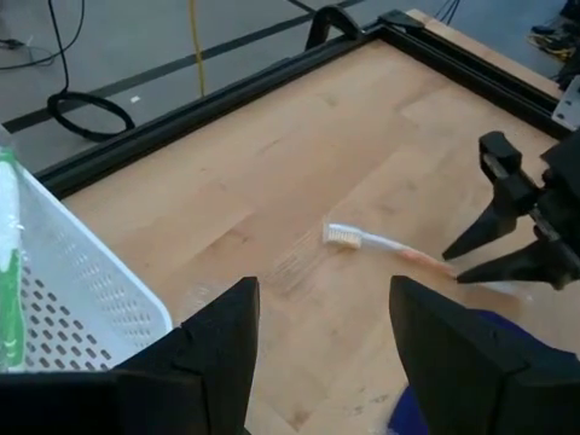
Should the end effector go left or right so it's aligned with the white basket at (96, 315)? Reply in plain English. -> It's left for the white basket.
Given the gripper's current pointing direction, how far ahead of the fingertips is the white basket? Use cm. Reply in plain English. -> Close to 12.3 cm.
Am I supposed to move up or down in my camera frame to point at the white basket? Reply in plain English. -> It's down.
